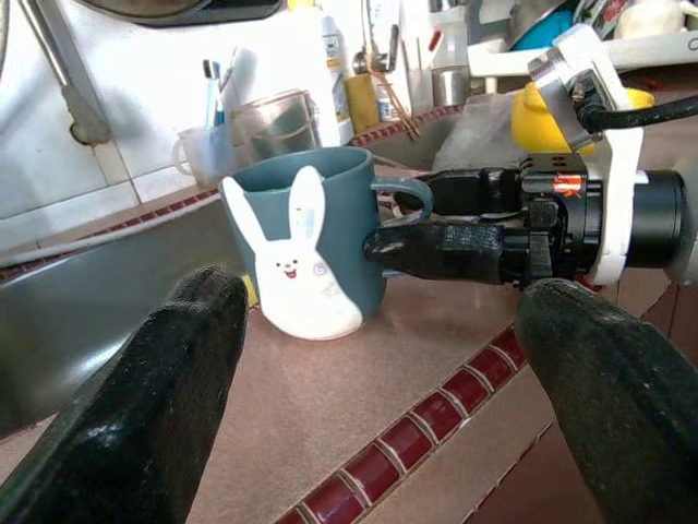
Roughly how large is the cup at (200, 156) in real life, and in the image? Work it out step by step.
Real size: about 8.8 cm
Edges: (172, 160), (233, 153)
Apparent size = sqrt((233 - 172)^2 + (160 - 153)^2) = 61 px
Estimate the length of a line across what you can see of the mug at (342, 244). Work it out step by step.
Real size: about 10.8 cm
Edges: (311, 151), (367, 318)
Apparent size = sqrt((367 - 311)^2 + (318 - 151)^2) = 176 px
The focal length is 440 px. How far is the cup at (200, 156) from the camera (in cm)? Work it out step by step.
Distance = focal length * real size / apparent size = 440 * 8.8 / 61 = 63.5 cm
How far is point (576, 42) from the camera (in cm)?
18.0
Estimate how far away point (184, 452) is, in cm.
6.8
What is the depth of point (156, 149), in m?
0.62
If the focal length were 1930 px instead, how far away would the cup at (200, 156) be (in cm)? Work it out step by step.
Distance = focal length * real size / apparent size = 1930 * 8.8 / 61 = 278.4 cm
